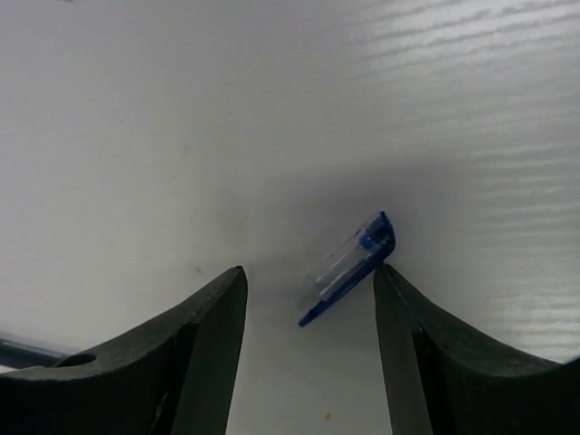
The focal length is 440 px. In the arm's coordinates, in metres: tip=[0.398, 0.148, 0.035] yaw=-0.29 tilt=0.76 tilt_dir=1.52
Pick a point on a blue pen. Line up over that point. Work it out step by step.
Blue pen: at (371, 244)
Going straight down, the gripper lands at: (314, 271)
Offset right in the picture ≈ 0.020 m
Offset up in the picture ≈ 0.010 m
Picture right, in the arm's axes = (cos(yaw), sin(yaw)) = (cos(-0.29), sin(-0.29)) = (0.958, -0.286)
Picture up, in the arm's axes = (-sin(yaw), cos(yaw)) = (0.286, 0.958)
Move = offset right · picture right + offset up · picture up = 0.020 · (0.958, -0.286) + 0.010 · (0.286, 0.958) = (0.022, 0.004) m
Target = tip + move = (0.398, 0.148) + (0.022, 0.004) = (0.420, 0.152) m
Length of the move = √(0.022² + 0.004²) = 0.022 m
Lined up to begin with (within 0.02 m)? 0.022 ≥ 0.02, so no
